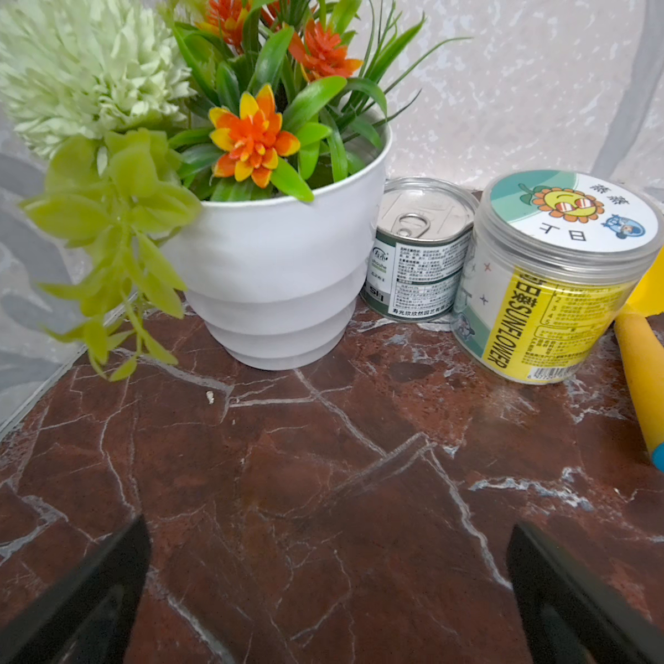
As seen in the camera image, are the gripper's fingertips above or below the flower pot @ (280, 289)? Below.
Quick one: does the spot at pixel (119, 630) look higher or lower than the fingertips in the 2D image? Lower.
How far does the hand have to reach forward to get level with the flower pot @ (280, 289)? About 94 mm.
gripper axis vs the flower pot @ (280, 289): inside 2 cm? No.
